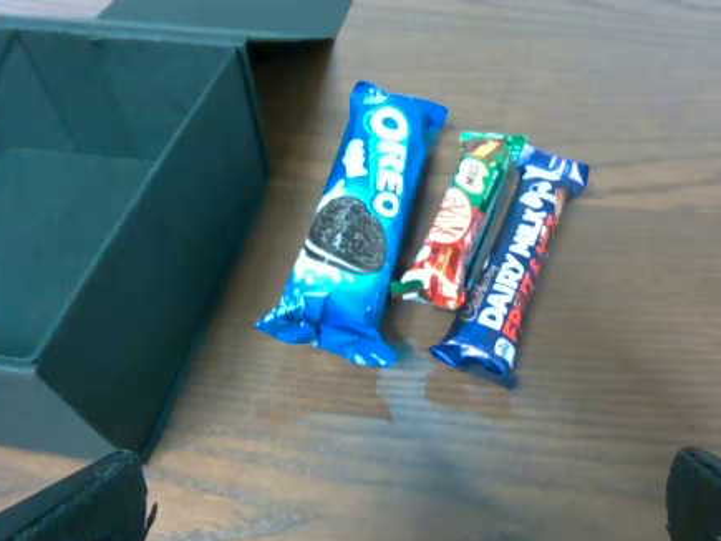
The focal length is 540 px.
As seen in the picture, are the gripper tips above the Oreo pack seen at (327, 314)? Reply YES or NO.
NO
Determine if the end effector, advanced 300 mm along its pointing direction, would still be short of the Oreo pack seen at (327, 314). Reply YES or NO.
NO
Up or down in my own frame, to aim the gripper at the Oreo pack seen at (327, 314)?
Down
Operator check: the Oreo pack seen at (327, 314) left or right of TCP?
Left
